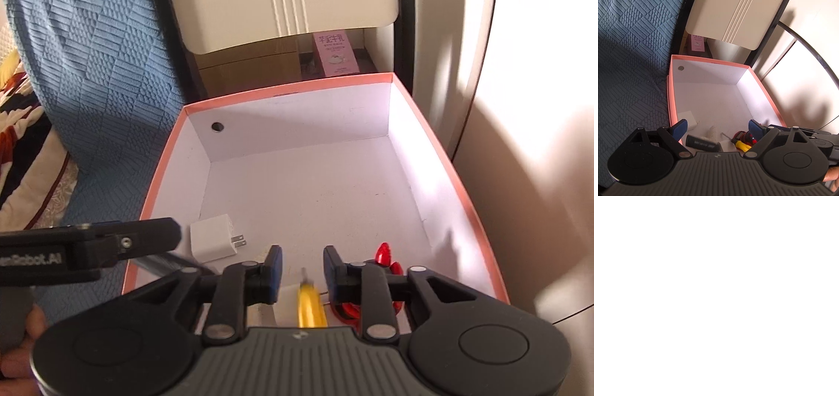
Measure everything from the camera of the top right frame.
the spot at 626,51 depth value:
254 mm.
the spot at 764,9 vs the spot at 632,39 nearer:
The spot at 632,39.
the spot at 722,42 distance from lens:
998 mm.
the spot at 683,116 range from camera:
288 mm.
